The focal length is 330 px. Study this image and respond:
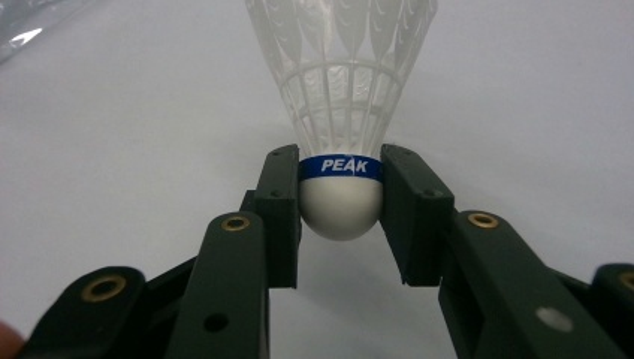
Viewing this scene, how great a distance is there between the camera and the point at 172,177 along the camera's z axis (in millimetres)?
167

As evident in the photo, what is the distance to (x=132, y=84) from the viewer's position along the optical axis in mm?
206

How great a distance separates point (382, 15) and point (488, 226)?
2.36 inches

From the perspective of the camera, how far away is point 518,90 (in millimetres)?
172

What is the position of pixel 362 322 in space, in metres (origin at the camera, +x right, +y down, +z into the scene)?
(0.018, 0.055, 0.124)

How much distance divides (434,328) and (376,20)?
0.107 meters

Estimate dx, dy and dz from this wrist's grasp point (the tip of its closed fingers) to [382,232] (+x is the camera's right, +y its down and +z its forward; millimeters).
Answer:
(20, 17, 29)

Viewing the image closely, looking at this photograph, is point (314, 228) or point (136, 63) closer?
point (314, 228)

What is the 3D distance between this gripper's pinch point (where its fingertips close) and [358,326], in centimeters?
5.1

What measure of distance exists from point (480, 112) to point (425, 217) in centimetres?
11.5

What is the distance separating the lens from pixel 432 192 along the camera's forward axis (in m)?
0.080

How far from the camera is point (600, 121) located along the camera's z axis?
0.157 m

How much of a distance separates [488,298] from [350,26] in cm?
7.2

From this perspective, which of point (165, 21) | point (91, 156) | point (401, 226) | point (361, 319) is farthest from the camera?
point (165, 21)

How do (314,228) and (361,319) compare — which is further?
(361,319)

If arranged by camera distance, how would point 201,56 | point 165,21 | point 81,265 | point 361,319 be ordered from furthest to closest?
1. point 165,21
2. point 201,56
3. point 81,265
4. point 361,319

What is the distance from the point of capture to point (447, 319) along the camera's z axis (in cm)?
7.6

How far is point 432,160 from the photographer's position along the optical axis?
156mm

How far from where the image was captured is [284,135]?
17.3 centimetres

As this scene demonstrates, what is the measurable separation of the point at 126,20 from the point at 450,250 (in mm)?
278

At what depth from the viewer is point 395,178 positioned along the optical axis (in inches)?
3.63

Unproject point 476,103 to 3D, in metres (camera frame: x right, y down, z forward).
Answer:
(0.084, -0.040, 0.171)

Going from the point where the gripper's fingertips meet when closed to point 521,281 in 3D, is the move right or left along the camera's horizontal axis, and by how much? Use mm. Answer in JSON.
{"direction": "right", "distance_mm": 27}

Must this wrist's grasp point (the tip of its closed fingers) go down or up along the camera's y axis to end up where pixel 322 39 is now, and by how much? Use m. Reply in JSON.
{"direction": "up", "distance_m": 0.045}

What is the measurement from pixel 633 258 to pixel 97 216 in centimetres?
23.4

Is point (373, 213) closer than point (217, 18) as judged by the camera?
Yes

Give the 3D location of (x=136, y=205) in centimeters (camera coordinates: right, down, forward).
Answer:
(-8.9, 1.3, 16.1)
